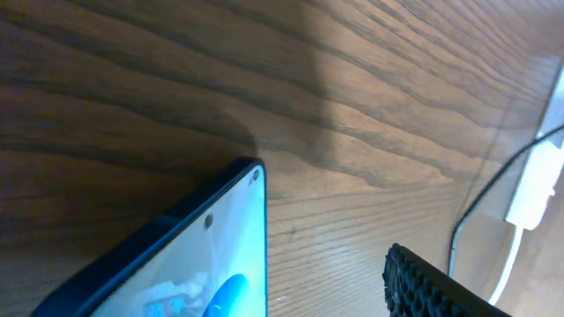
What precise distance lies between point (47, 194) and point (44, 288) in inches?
1.07

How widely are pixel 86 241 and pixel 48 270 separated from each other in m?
0.011

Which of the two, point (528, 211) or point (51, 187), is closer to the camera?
point (51, 187)

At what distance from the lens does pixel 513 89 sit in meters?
0.261

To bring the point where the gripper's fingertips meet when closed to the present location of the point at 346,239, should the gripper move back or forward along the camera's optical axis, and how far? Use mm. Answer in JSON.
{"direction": "forward", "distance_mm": 65}

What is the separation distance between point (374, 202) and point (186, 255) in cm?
12.5

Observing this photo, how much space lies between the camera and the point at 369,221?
0.558 ft

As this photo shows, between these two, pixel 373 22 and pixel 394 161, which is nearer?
pixel 373 22

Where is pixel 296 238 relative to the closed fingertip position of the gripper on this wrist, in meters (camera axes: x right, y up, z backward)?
(0.007, -0.003, -0.038)

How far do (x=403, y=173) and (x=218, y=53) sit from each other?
138mm

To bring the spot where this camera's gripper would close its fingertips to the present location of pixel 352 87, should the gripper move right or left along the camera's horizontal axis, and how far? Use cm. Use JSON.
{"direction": "right", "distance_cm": 3.2}

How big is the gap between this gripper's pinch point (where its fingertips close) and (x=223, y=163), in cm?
3.8

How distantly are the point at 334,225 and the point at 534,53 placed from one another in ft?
0.905

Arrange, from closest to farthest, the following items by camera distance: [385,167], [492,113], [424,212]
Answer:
[385,167] < [424,212] < [492,113]

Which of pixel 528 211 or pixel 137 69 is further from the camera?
pixel 528 211

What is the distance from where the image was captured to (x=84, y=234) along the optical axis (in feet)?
0.257

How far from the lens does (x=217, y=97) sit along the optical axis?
90 mm

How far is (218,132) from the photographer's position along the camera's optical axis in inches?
3.72

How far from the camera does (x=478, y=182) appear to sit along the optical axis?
0.273 m

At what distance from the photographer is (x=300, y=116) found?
0.114m

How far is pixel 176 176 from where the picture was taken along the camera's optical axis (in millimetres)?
90

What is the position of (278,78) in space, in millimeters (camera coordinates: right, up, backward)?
(-2, 29, -103)

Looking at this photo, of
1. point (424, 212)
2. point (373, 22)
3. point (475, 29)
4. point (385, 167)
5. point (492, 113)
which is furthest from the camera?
point (492, 113)

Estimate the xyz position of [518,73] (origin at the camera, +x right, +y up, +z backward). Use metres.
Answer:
(0.213, 0.078, -0.257)

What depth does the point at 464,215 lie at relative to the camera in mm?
272

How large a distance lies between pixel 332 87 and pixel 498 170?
0.283m

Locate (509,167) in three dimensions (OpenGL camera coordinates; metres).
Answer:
(0.259, -0.010, -0.324)
